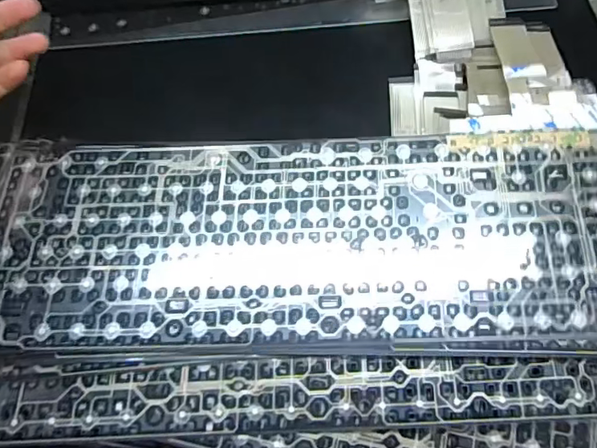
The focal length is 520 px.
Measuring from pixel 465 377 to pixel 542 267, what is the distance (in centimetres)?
7.2

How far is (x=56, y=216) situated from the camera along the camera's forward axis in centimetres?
33.4

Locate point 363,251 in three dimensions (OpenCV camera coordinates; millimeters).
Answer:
(39, 15, 297)

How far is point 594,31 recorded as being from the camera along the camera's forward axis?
0.401 meters

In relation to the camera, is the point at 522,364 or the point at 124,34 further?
the point at 124,34

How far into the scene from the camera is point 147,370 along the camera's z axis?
302 millimetres

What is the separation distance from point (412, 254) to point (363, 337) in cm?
5.2

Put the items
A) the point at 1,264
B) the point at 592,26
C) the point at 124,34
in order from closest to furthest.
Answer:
1. the point at 1,264
2. the point at 592,26
3. the point at 124,34

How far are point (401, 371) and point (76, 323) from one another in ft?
0.586

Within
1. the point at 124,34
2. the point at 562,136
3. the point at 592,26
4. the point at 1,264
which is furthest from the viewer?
the point at 124,34

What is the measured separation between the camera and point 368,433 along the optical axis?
280 millimetres

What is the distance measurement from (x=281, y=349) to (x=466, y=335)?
9.9 centimetres

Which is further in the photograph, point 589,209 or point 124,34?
point 124,34

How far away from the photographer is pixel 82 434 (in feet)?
0.976

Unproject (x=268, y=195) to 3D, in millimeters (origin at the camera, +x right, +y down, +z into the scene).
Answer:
(-16, -19, 317)

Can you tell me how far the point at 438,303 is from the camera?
0.280m

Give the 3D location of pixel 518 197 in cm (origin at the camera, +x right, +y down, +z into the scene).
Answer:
(13.0, -1.6, 28.9)

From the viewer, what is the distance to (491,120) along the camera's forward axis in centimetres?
30.6

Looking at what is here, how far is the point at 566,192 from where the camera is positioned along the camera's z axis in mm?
286

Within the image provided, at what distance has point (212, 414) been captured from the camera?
0.292 metres

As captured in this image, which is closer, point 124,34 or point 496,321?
point 496,321

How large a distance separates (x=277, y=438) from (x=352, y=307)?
7.5 centimetres

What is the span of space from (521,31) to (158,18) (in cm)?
30.5
